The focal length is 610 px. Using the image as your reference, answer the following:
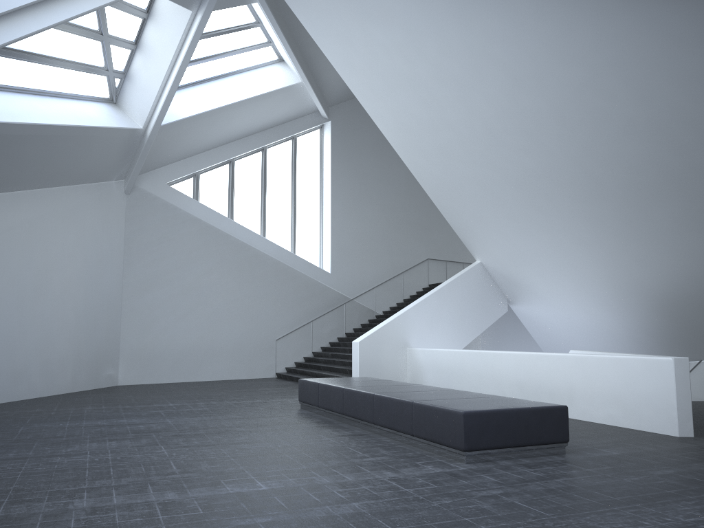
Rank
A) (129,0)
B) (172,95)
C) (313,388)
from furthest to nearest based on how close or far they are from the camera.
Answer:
(172,95)
(129,0)
(313,388)

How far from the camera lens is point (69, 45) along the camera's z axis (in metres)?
13.2

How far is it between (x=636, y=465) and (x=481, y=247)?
1162 cm

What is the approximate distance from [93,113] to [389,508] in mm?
13164

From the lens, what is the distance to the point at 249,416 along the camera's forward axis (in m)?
10.7

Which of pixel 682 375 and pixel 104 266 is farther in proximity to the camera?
pixel 104 266

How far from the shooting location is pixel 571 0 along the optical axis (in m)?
8.01

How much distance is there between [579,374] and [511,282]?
27.9 feet

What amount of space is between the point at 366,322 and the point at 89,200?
36.6 ft

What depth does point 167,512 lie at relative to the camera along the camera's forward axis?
4.87 m

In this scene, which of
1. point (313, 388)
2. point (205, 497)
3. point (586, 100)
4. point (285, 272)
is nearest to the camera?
point (205, 497)

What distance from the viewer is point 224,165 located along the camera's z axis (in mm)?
20861

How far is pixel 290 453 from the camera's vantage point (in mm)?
7311

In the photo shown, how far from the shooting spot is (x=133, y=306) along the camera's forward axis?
705 inches

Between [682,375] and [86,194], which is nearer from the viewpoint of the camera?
[682,375]

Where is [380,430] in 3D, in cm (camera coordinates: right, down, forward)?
(40, 236, 863)

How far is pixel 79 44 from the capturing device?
1349cm

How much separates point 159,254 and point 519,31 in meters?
13.0

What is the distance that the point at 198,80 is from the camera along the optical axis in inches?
721

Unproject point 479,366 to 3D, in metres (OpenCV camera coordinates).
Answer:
(2.70, 2.16, 12.90)

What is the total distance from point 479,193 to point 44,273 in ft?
34.6

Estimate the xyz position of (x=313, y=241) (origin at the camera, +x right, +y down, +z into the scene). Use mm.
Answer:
(-1464, -842, 22985)

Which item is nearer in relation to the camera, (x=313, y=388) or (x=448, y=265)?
(x=313, y=388)
